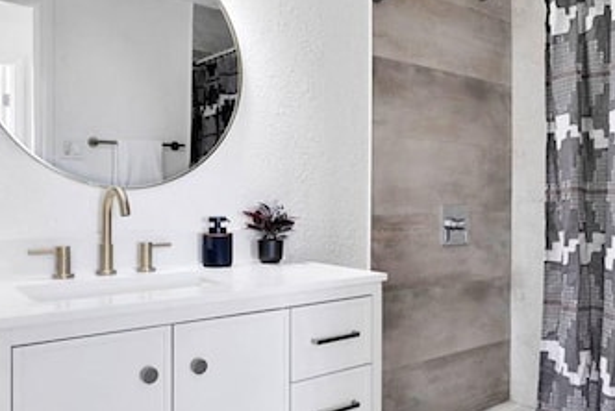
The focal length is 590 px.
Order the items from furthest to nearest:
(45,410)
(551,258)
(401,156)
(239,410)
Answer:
(401,156) > (551,258) > (239,410) > (45,410)

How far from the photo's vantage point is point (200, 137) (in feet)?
6.06

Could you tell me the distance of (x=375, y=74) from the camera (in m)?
2.28

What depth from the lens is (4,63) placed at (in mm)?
1544

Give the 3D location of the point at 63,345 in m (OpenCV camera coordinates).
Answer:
(-0.49, 0.28, 1.23)

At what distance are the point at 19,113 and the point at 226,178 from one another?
2.01ft

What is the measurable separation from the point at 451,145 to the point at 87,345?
1.76 meters

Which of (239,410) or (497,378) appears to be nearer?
(239,410)

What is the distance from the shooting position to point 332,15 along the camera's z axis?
2.16 m

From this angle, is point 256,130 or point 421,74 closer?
point 256,130

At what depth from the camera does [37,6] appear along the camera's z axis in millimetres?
1597

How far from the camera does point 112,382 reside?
128 centimetres

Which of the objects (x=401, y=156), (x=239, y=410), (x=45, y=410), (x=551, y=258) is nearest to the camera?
(x=45, y=410)

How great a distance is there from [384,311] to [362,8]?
1192 millimetres

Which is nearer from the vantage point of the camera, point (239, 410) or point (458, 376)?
point (239, 410)

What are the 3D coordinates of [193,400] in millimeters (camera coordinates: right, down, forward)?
(-260, 450, 1376)

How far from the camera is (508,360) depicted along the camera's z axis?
2794 mm

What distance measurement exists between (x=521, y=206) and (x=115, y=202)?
6.25 feet

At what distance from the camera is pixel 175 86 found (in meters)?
1.83

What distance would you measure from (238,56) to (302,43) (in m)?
0.29

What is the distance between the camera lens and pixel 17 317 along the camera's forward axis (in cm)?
116

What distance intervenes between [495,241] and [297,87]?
128cm

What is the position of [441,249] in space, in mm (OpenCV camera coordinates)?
(585, 187, 2508)
